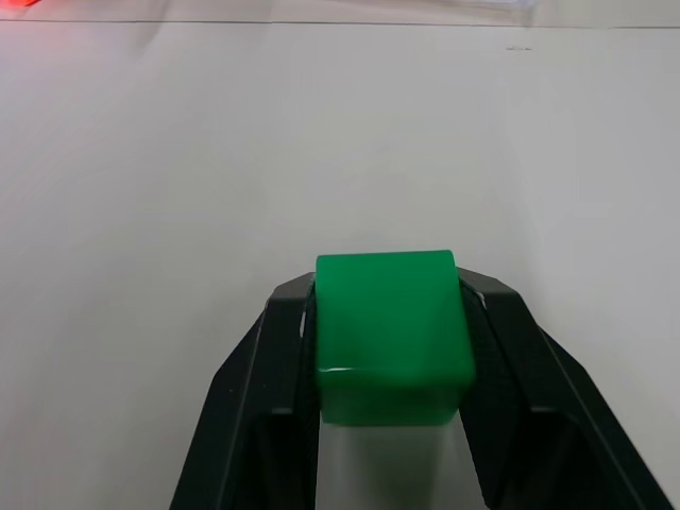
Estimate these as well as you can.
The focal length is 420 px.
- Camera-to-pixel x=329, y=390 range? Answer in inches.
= 2.8
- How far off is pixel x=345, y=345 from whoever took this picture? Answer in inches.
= 2.8
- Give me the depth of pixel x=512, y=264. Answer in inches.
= 4.6
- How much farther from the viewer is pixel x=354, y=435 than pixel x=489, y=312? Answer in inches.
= 0.9
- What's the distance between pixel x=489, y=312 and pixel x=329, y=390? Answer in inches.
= 1.2
